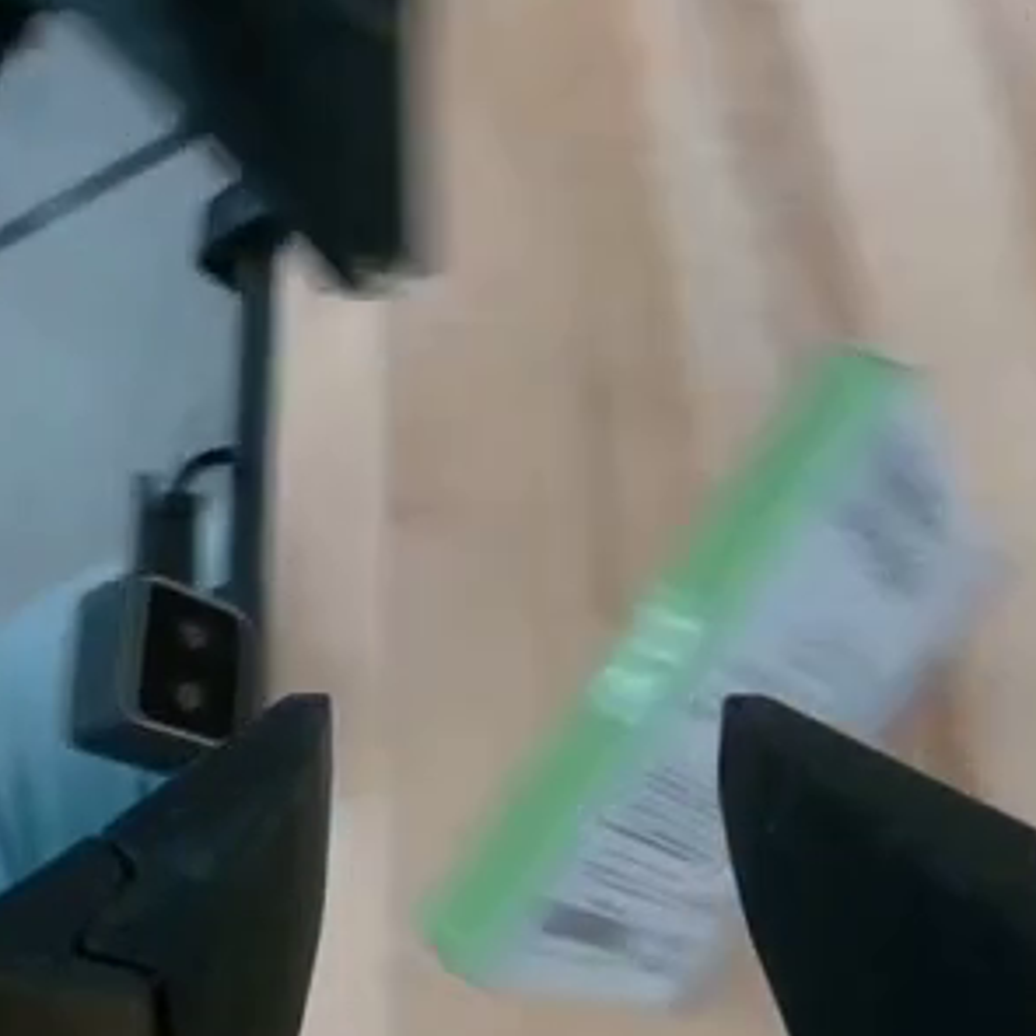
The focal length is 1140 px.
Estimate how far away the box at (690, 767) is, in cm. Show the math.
Real size ≈ 11.5 cm
Edges: (529, 990), (936, 429)
Apparent size = sqrt((936 - 529)^2 + (990 - 429)^2) = 693 px
Distance from the camera = focal length * real size / apparent size = 1140 * 11.5 / 693 = 18.9 cm
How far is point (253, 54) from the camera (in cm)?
17.6
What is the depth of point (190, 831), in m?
0.075
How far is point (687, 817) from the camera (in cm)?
19.3
